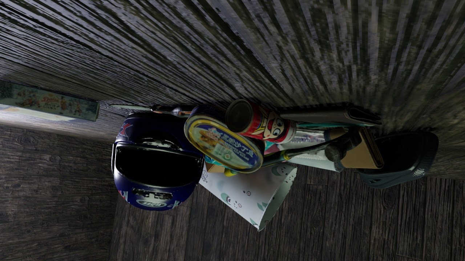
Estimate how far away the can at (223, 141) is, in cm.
57.0
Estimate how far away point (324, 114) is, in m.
0.505
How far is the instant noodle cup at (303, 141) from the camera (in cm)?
80.4
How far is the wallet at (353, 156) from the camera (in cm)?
65.3
